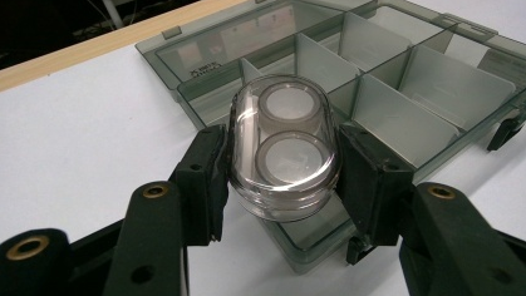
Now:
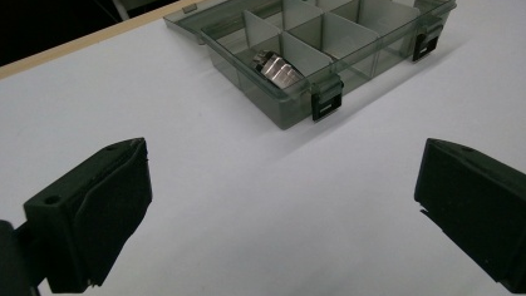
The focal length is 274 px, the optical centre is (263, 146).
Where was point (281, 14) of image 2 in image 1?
[294, 58]
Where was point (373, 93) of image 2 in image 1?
hidden
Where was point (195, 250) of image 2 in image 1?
out of view
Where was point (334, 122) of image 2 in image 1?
[379, 264]
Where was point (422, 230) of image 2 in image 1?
out of view
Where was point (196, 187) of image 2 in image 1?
out of view
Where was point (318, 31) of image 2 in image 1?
[349, 98]
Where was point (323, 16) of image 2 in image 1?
[359, 79]
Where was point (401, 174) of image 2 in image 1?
out of view
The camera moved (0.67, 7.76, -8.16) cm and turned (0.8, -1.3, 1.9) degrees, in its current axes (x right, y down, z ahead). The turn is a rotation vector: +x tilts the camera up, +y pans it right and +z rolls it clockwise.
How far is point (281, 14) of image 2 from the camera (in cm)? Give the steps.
Match in image 1: (294, 58)
Lens distortion: small
Corrected for the turn = (294, 58) rotated by (-0.8, 1.3, -1.9) degrees = (297, 61)
Parallax in y = 61 - 14 = 47 px
Pixels from centre = 61 - 146 = -85 px
Depth = (focal length * move down - pixels from centre * move ahead) / parallax = (274 * 7.76 - (-85) * (-8.16)) / 47 = (2126.24 - 693.6) / 47 = 1432.64 / 47 = 30.5 cm
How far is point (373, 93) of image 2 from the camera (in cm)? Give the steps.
Match in image 1: hidden, so can't triangulate
Depth: about 23.0 cm
